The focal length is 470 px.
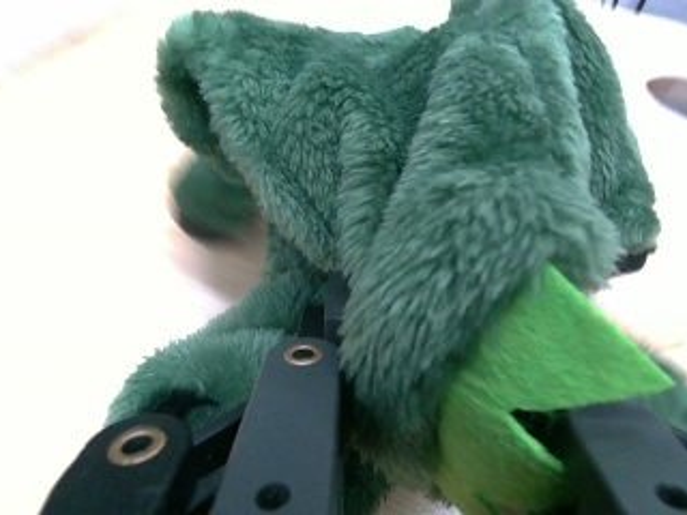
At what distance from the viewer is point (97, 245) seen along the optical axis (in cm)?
18.5

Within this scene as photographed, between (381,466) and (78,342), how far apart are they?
4.84 inches

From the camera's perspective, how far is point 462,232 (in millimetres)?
69

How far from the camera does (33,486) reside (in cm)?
13.2

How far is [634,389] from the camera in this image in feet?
0.196

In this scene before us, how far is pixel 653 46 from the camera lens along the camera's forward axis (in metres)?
0.289

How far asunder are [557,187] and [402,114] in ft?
0.130

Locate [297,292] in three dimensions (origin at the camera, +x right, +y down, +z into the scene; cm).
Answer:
(-1.1, 0.8, 11.1)

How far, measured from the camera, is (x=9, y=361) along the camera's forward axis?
156mm

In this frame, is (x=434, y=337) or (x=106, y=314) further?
(x=106, y=314)

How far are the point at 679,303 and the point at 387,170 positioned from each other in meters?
0.142

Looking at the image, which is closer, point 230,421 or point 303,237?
point 230,421

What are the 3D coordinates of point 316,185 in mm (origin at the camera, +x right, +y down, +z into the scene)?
(-6, -16, 102)

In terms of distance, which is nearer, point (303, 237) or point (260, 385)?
point (260, 385)

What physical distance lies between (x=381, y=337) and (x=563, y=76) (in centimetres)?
5.6

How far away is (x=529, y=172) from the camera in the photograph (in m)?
0.072

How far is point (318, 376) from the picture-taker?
0.071 m

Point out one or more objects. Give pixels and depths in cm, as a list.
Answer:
- plush toy [432,194]: 7.4 cm
